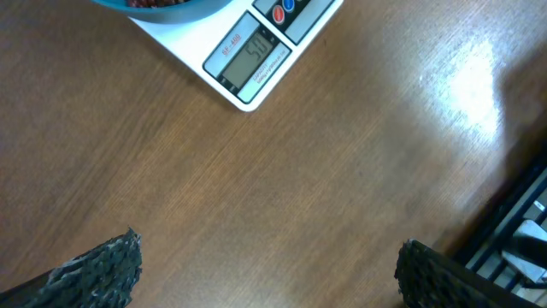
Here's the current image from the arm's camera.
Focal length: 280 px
[INFO] the scale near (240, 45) horizontal side vs hand: left
[INFO] the scale ahead of fingertips along the gripper's pointing direction (inches): 8.0
